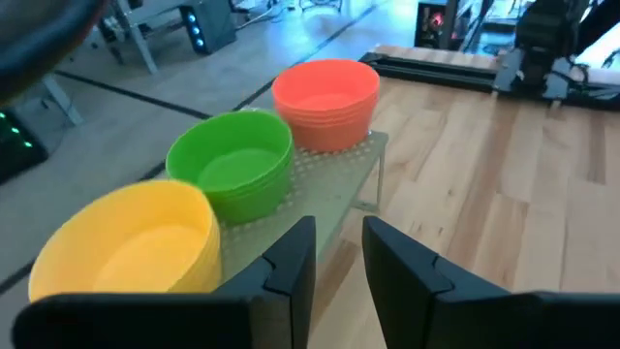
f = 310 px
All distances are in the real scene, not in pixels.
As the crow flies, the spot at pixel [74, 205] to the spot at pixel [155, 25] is 9 ft.
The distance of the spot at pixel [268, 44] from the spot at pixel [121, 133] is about 6 ft.
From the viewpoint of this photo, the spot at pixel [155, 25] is 13 ft away.
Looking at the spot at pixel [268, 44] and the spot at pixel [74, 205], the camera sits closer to the spot at pixel [74, 205].
